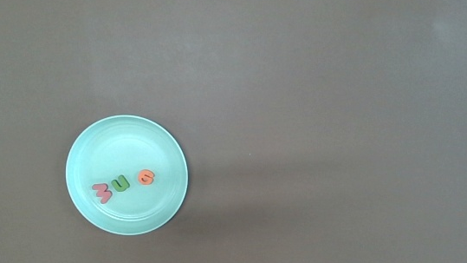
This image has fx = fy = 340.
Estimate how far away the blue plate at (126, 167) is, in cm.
55.6
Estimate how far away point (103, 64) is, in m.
0.54
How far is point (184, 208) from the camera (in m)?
0.58
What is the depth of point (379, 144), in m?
0.55
